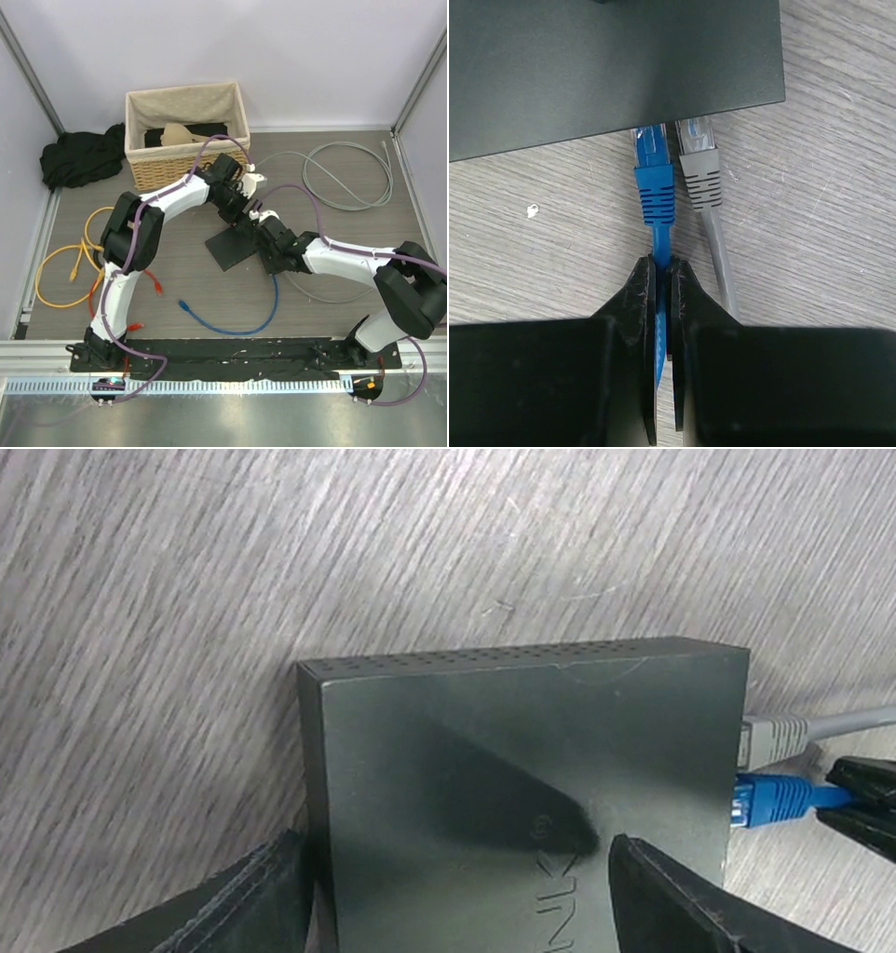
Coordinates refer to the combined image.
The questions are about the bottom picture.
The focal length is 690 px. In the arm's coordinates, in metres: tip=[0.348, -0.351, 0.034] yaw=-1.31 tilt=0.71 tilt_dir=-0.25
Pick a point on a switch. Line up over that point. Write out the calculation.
Switch: pixel (512, 812)
Where the gripper would land: (462, 847)
Gap right in the image ≈ 0.007 m
Gap up in the image ≈ 0.010 m
Image right, in the arm's axes = (cos(yaw), sin(yaw)) = (cos(-1.31), sin(-1.31)) = (0.258, -0.966)
Image up, in the arm's axes = (-sin(yaw), cos(yaw)) = (0.966, 0.258)
Move = gap right × image right + gap up × image up = 0.007 × (0.258, -0.966) + 0.010 × (0.966, 0.258) = (0.011, -0.004) m
Goal = tip + move = (0.348, -0.351) + (0.011, -0.004) = (0.359, -0.355) m
Length of the move = √(0.011² + (-0.004)²) = 0.012 m
Lined up already (within 0.02 m)? 0.012 < 0.02, so yes
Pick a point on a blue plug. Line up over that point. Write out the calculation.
Blue plug: pixel (772, 798)
Where the gripper would land: (462, 847)
Gap right in the image ≈ 0.090 m
Gap up in the image ≈ 0.000 m
Image right, in the arm's axes = (cos(yaw), sin(yaw)) = (cos(-1.31), sin(-1.31)) = (0.258, -0.966)
Image up, in the arm's axes = (-sin(yaw), cos(yaw)) = (0.966, 0.258)
Move = gap right × image right + gap up × image up = 0.090 × (0.258, -0.966) + 0.000 × (0.966, 0.258) = (0.023, -0.087) m
Goal = tip + move = (0.348, -0.351) + (0.023, -0.087) = (0.371, -0.438) m
Length of the move = √(0.023² + (-0.087)²) = 0.090 m
Lined up already (within 0.02 m)? 0.090 ≥ 0.02, so no
